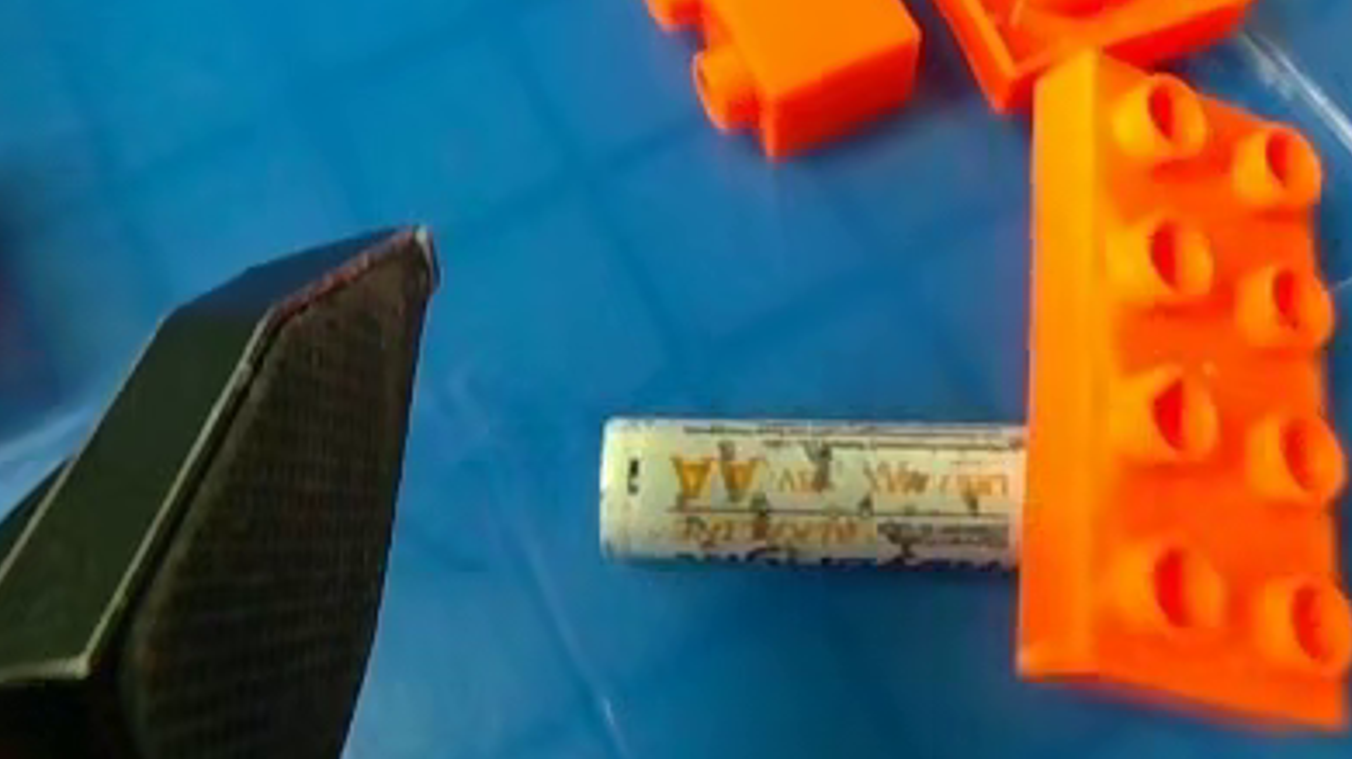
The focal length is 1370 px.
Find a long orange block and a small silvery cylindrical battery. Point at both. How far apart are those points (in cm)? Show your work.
Long orange block: at (1183, 452), depth ≈ 12.8 cm
Small silvery cylindrical battery: at (785, 493), depth ≈ 13.8 cm
Difference across the image ≈ 3.7 cm
Depth difference = 13.8 − 12.8 = 1.0 cm
Straight-line distance = √(difference across the image² + depth difference²) = √(3.7² + 1.0²) = 3.8 cm
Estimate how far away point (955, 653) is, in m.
0.13
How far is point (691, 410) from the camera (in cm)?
14.4
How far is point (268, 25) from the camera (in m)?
0.17
